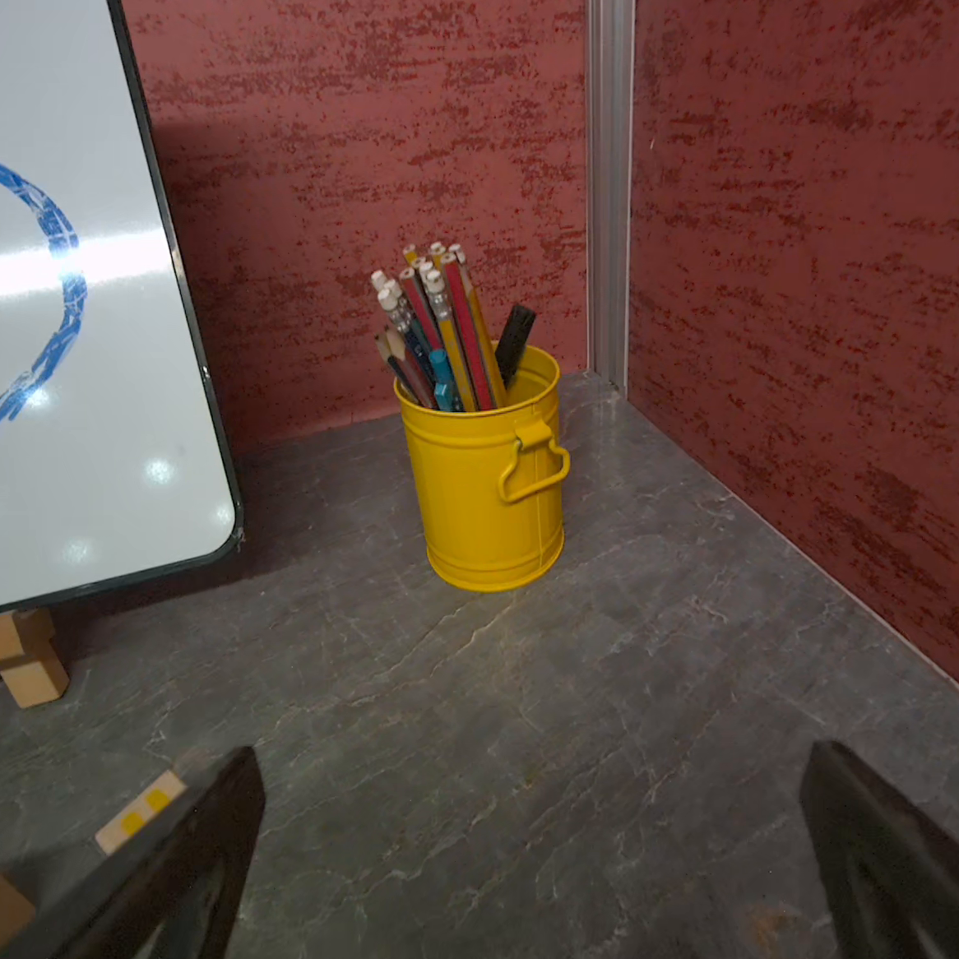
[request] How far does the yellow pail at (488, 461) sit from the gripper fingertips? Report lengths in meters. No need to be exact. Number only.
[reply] 0.20
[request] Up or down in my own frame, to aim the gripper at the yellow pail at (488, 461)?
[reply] down
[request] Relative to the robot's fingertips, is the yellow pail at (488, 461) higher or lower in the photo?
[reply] higher
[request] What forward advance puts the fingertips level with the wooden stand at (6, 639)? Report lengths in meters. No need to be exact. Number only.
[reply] 0.13
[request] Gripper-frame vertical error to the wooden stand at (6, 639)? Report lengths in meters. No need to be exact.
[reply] down by 0.10
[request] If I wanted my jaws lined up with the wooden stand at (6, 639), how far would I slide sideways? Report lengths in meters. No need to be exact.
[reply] left by 0.25
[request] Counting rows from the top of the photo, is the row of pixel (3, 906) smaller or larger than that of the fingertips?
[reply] larger
